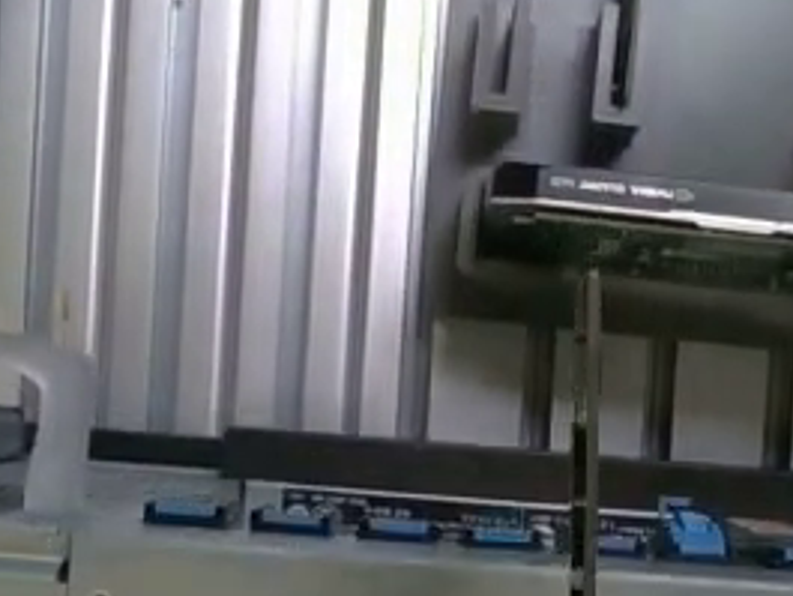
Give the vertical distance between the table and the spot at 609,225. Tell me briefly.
Its height is 0.077m.
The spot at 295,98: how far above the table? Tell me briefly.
Its height is 0.000m.
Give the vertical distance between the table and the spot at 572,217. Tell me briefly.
Its height is 0.078m.
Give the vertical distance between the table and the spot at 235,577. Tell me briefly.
It's 0.167m up.
